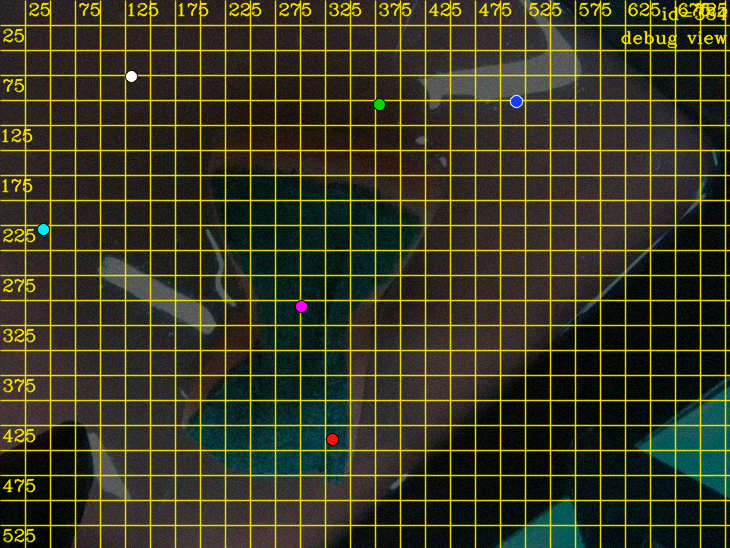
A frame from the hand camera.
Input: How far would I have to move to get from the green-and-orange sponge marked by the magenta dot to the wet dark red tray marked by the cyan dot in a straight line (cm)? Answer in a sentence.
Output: It's about 7.8 centimetres.
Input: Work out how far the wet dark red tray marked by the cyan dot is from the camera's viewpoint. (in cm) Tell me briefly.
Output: Estimated at 12.8 centimetres.
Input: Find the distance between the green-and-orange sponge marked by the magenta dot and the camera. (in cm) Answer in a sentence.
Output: The green-and-orange sponge marked by the magenta dot sits about 11.1 centimetres away.
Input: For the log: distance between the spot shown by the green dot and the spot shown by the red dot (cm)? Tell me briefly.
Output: Looks like 8.7 centimetres.
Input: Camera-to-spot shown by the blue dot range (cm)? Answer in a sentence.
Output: It's 12.0 centimetres away.
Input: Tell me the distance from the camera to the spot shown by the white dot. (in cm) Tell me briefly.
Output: Close to 11.2 centimetres.
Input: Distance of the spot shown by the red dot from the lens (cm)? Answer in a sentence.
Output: The camera is 13.3 centimetres from the spot shown by the red dot.
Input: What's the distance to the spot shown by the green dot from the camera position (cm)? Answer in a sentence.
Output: The depth is 11.9 centimetres.
